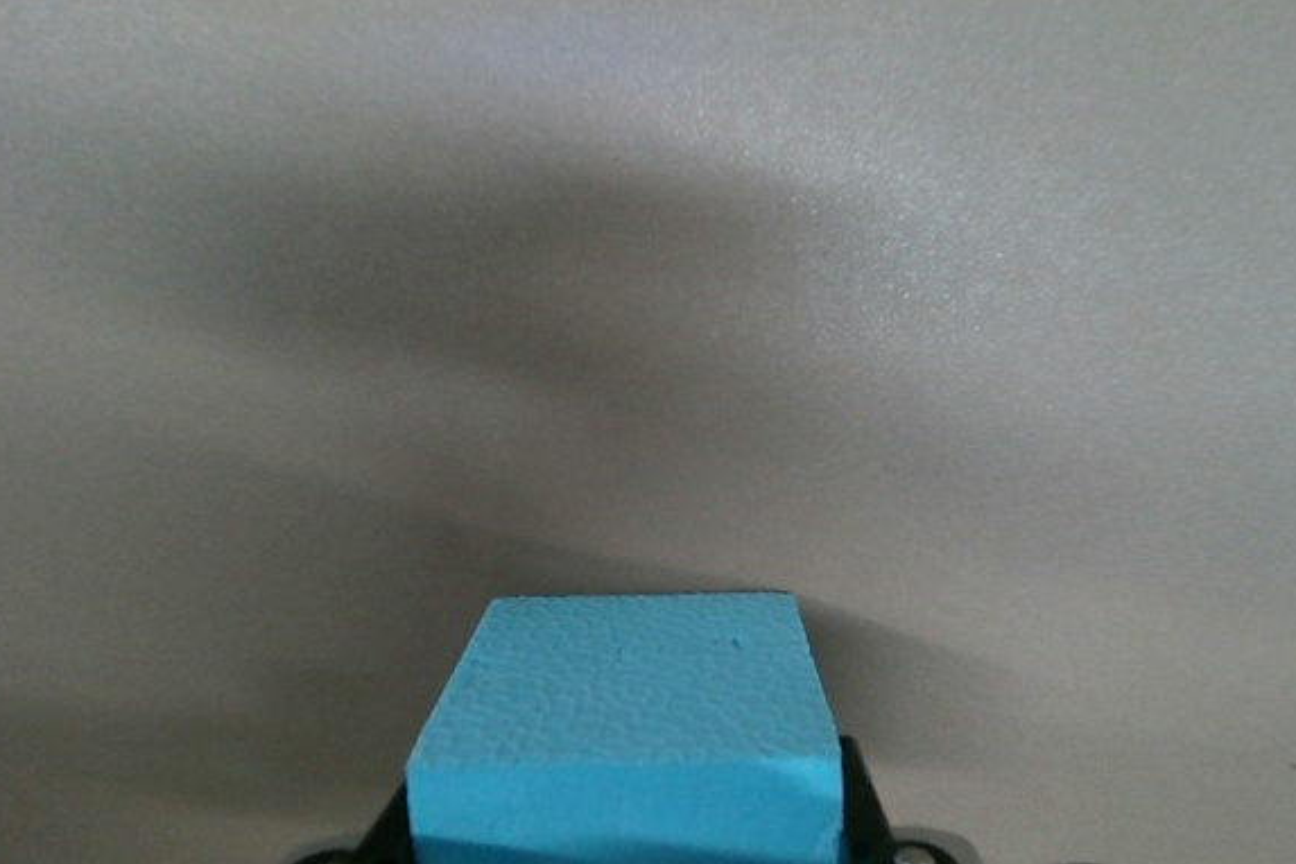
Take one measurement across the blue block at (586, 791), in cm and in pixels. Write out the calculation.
Actual size ≈ 5.9 cm
Endpoints: (408, 791), (840, 791)
Size in the image = 840 - 408 = 432 px
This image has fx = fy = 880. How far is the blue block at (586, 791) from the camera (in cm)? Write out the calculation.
Distance from the camera = focal length · actual size / size in the image = 880 · 5.9 / 432 = 12.0 cm
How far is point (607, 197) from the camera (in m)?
0.153
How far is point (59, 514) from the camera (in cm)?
16.5
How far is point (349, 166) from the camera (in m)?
0.151
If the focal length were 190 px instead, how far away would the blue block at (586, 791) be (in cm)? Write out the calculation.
Distance from the camera = focal length · actual size / size in the image = 190 · 5.9 / 432 = 2.6 cm
